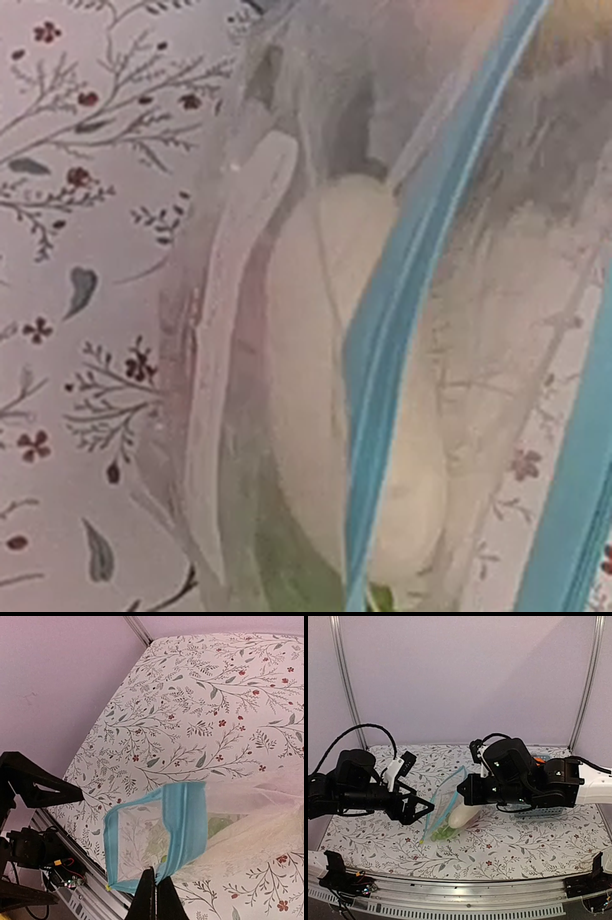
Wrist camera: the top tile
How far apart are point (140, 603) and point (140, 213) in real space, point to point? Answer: A straight line from point (140, 603) to point (140, 213) would be 186 millimeters long.
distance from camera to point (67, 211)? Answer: The z-distance from the camera to point (67, 211) is 410 millimeters.
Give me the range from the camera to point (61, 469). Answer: From where the picture was taken, point (61, 469) is about 345 millimeters away.
